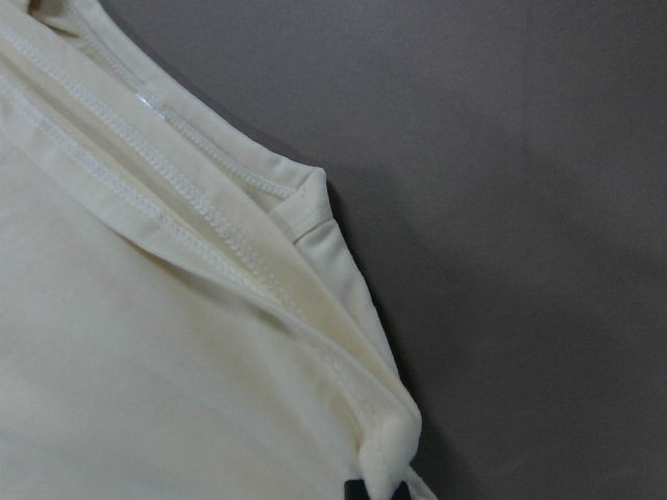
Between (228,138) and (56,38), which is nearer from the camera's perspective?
(228,138)

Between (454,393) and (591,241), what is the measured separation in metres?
0.075

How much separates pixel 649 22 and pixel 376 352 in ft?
0.494

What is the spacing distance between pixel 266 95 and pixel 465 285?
113 mm

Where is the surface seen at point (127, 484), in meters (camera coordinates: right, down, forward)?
(-0.094, 0.107, 0.217)

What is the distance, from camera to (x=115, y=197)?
0.216 m

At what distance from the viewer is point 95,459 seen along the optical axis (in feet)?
0.712

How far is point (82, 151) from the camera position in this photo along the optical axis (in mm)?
222

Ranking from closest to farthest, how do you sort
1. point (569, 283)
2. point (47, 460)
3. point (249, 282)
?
point (569, 283)
point (249, 282)
point (47, 460)

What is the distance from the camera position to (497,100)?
0.178 metres

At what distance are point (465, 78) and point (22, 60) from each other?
210 mm

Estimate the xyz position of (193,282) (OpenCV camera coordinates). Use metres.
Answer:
(-0.062, 0.015, 0.212)

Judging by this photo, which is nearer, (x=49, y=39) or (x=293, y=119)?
(x=293, y=119)

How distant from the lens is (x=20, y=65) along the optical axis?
23.4 centimetres

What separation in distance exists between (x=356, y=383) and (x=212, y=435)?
0.074m

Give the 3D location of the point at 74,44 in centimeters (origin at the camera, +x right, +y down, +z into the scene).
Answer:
(-12.5, -9.8, 23.0)

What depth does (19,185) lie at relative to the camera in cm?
23.7

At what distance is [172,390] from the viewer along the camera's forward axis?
212 mm

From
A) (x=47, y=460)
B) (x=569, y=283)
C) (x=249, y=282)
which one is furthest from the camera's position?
(x=47, y=460)

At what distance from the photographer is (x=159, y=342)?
0.701 feet

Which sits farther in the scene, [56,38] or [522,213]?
[56,38]

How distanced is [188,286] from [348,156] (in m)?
0.091

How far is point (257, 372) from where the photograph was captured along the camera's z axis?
0.652 feet
